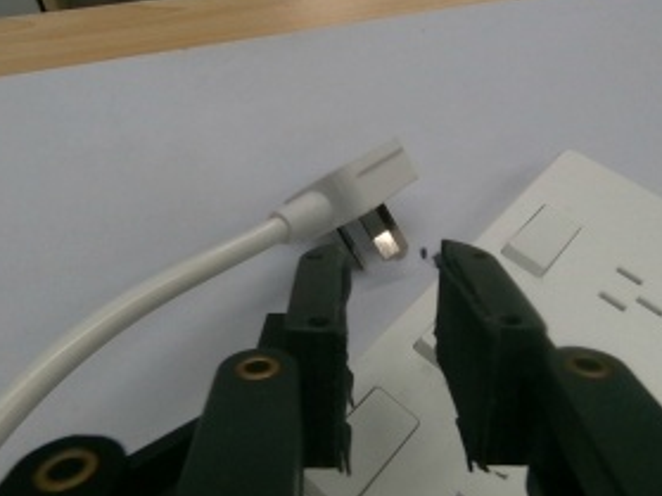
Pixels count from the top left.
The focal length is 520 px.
[request] Straight-line distance, the spot at (27, 442) to the spot at (205, 86)?
[a] 54.2cm [b] 16.5cm [c] 9.1cm [d] 29.9cm
[reply] b
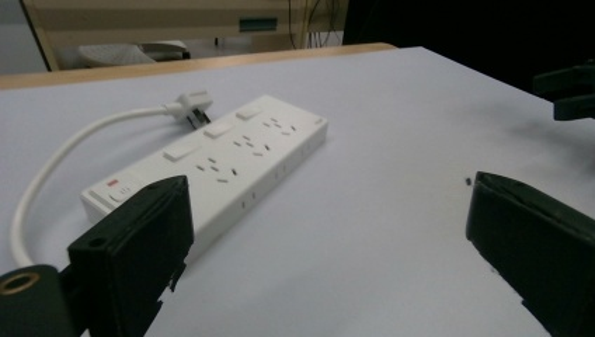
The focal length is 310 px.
[request] Straight-line distance, the spot at (218, 122) to the spot at (331, 296)?
[a] 12.2cm [b] 45.4cm [c] 18.9cm [d] 29.3cm
[reply] c
